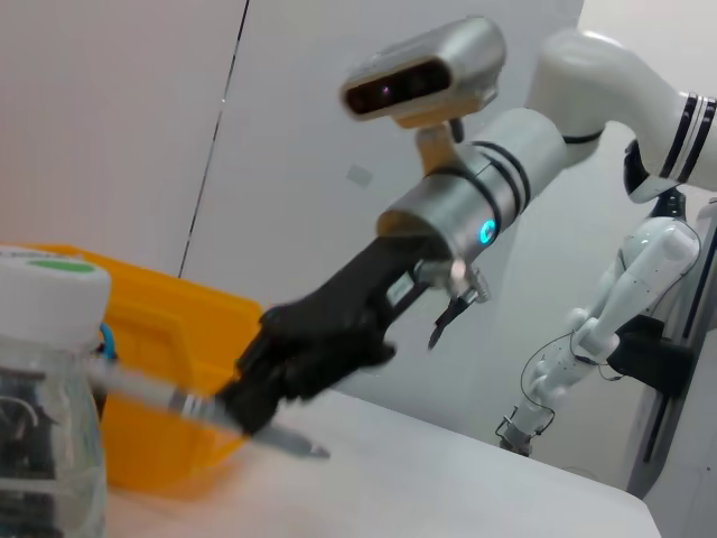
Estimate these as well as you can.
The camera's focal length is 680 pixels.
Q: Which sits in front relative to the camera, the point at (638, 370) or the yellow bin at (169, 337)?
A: the yellow bin at (169, 337)
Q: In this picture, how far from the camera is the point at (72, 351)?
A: 17.7 centimeters
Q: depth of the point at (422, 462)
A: 64.9 centimeters
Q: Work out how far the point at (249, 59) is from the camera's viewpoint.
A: 83.7 centimeters
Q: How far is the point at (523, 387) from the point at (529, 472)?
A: 138.0 centimeters
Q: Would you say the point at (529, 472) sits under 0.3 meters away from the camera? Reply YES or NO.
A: NO
